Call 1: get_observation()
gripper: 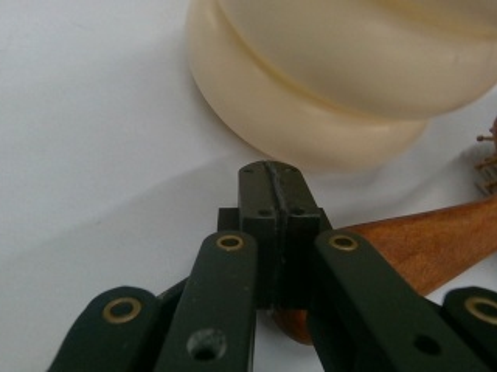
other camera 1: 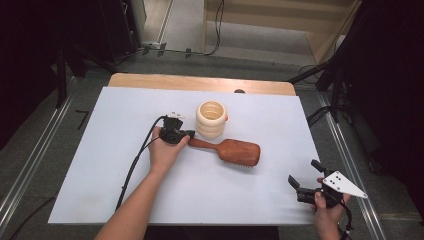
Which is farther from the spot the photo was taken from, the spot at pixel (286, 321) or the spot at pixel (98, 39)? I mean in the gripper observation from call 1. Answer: spot at pixel (98, 39)
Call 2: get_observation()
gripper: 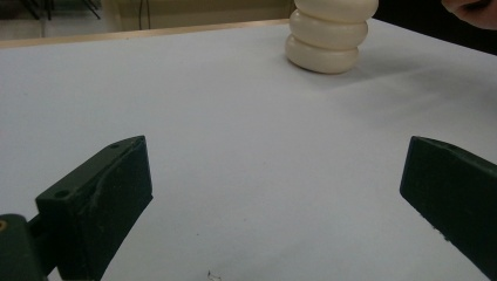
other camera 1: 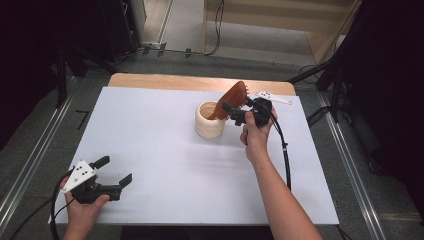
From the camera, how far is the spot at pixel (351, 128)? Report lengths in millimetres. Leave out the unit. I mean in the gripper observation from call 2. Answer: 251
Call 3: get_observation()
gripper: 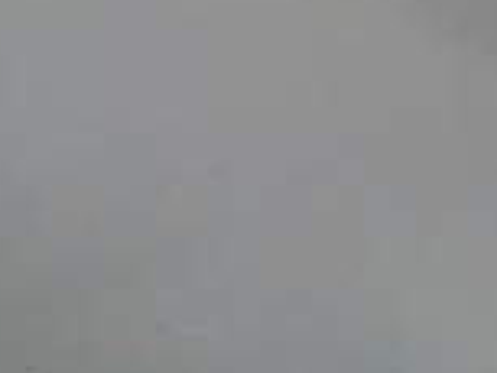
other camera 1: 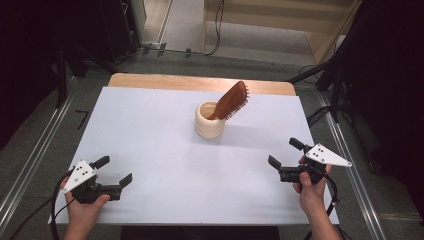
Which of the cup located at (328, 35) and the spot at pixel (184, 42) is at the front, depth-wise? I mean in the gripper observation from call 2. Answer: cup located at (328, 35)
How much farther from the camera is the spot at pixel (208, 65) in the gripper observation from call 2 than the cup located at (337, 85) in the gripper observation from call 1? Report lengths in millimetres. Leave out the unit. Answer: 241
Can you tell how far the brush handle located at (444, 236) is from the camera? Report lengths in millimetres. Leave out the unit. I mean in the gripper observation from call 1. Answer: 99
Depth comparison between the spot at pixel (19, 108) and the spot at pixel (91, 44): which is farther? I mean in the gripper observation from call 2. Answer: spot at pixel (91, 44)
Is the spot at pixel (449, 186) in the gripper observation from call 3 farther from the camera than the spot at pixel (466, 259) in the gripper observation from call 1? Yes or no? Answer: yes
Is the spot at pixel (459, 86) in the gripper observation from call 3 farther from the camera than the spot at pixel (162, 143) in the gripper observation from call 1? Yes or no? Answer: yes
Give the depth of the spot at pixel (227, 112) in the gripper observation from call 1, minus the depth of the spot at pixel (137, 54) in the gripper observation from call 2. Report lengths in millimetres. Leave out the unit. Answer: -221
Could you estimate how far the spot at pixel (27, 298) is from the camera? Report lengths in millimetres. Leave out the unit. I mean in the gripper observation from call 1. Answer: 84
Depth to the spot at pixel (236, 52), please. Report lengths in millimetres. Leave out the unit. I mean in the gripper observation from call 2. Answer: 378
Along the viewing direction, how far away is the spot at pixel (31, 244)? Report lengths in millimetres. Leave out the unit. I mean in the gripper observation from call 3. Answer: 172
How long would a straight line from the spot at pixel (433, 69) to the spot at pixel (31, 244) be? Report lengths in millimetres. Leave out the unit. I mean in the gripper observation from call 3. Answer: 157
